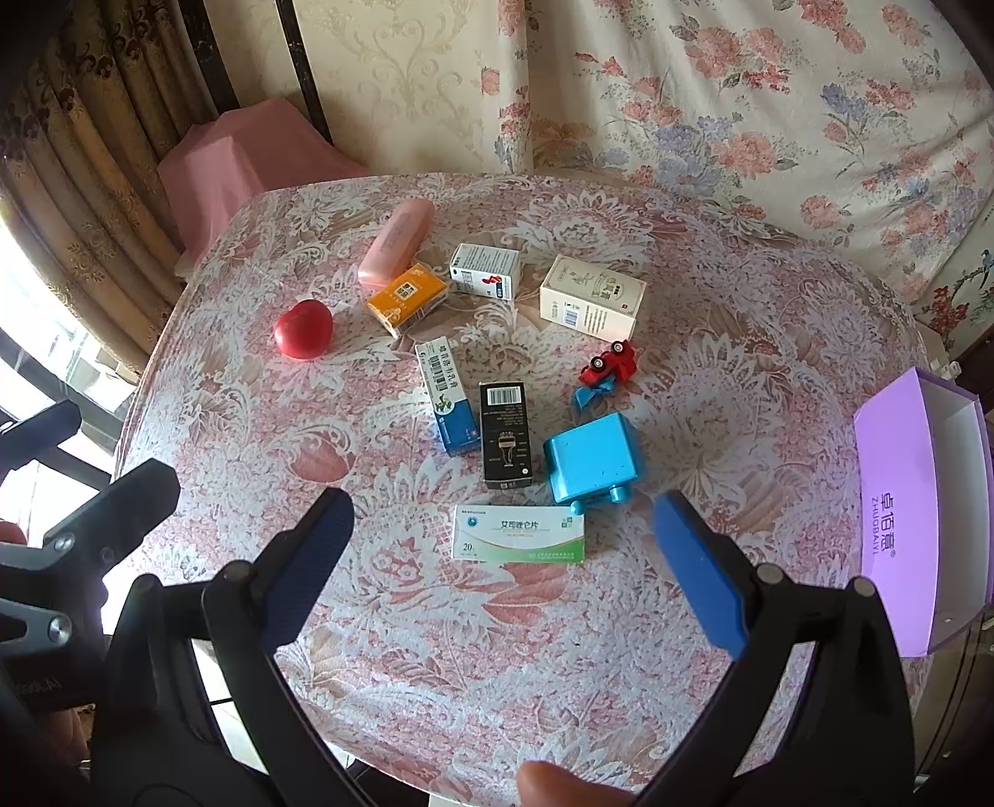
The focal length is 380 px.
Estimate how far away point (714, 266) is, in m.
0.42
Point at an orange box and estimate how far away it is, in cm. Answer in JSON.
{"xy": [408, 300], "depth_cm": 38.1}
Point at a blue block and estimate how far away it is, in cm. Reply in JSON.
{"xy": [595, 458], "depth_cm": 28.2}
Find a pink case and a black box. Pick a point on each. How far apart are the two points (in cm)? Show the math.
Pink case: pixel (396, 241), depth ≈ 41.6 cm
Black box: pixel (507, 433), depth ≈ 30.5 cm
Offset in the image plane ≈ 24.4 cm
Depth offset = 41.6 − 30.5 = 11.1 cm
Straight-line distance = √(offset in the image plane² + depth offset²) = √(24.4² + 11.1²) = 26.8 cm
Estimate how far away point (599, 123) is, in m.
0.58
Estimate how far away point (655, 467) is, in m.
0.31
